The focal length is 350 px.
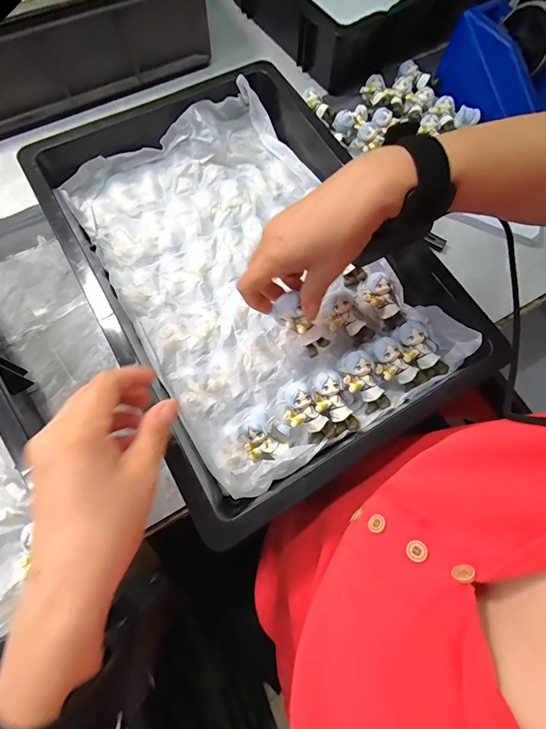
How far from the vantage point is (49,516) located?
6.44 inches

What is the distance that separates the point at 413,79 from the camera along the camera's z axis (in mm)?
469

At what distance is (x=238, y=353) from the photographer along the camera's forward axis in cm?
35.7

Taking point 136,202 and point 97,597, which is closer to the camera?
point 97,597

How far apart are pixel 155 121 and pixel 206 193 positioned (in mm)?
92

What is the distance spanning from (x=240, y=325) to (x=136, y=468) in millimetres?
215

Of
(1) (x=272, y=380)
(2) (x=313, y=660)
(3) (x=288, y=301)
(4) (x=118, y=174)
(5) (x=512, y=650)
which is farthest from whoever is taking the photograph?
(4) (x=118, y=174)

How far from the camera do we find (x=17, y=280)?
1.321 feet

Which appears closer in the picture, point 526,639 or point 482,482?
point 526,639

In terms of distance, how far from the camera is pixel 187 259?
1.277 feet

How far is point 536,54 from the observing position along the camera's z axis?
1.250ft

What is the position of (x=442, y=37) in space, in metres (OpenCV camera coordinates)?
(0.262, -0.504, 0.543)

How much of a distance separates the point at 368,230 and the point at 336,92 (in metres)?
0.378

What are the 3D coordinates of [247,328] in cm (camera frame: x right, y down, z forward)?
(-2.6, -3.8, 36.8)

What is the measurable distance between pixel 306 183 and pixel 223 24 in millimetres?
335

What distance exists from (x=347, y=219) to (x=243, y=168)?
257 mm

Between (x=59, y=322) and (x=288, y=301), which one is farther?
(x=59, y=322)

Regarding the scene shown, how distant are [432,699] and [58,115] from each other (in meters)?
0.682

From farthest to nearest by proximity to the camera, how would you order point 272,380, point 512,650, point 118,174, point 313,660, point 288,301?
point 118,174 > point 272,380 > point 288,301 > point 313,660 > point 512,650

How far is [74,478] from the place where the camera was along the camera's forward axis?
0.164 metres

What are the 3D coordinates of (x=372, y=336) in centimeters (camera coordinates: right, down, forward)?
(10.3, -2.8, 36.4)

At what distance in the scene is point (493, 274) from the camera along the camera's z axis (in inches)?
16.10

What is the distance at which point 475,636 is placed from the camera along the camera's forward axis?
0.163 meters
